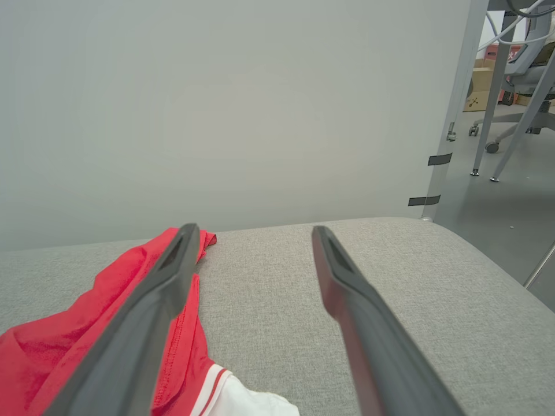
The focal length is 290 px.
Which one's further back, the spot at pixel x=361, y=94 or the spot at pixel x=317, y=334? The spot at pixel x=361, y=94
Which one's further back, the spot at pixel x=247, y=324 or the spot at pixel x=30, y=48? The spot at pixel x=30, y=48
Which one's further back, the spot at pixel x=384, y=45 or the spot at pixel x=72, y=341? The spot at pixel x=384, y=45
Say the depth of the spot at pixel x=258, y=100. Approx. 52.4cm
